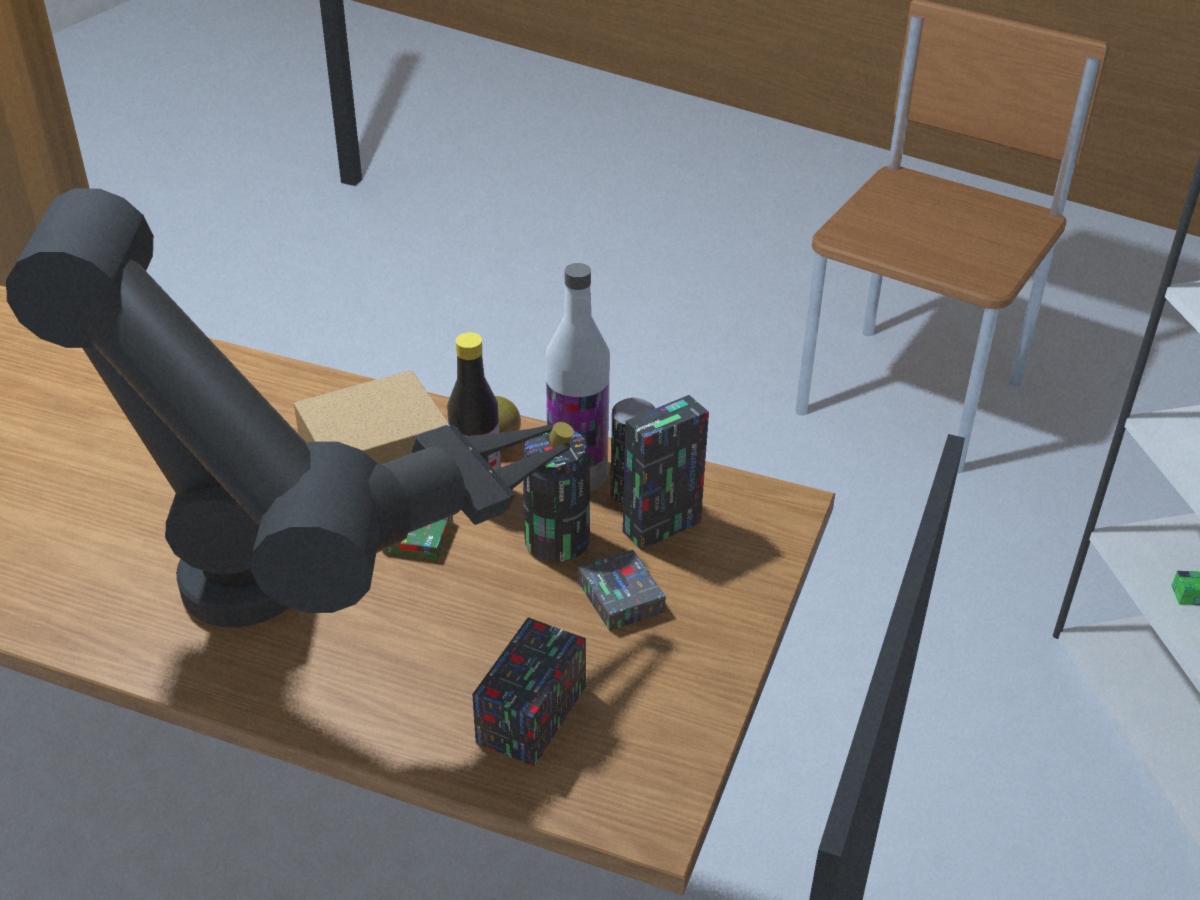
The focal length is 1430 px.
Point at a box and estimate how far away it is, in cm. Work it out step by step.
Location: (621, 590)
Edges: (590, 600), (652, 578)
Span in pixels = √((652 - 590)² + (600 - 578)²) = 66 px
True span ≈ 7.6 cm
Depth = focal length × true span / span in pixels = 1430 × 7.6 / 66 = 164.7 cm
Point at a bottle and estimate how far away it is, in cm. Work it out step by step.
Location: (580, 373)
Edges: (546, 377), (609, 377)
Span in pixels = 609 - 546 = 63 px
True span ≈ 7.4 cm
Depth = focal length × true span / span in pixels = 1430 × 7.4 / 63 = 168.0 cm
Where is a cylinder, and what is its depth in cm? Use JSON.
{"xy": [560, 434], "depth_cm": 149.4}
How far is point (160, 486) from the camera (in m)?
1.777
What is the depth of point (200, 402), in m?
1.298
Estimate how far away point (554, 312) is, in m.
3.623
